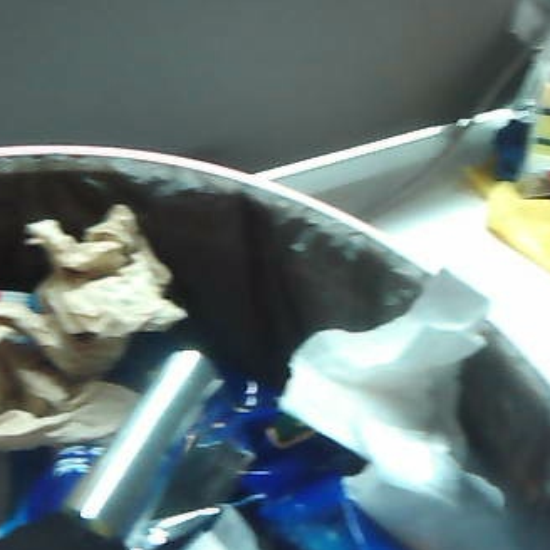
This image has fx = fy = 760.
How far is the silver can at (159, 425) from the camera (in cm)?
16.8
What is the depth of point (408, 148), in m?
0.796
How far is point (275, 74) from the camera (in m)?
0.628
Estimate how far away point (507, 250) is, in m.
0.694
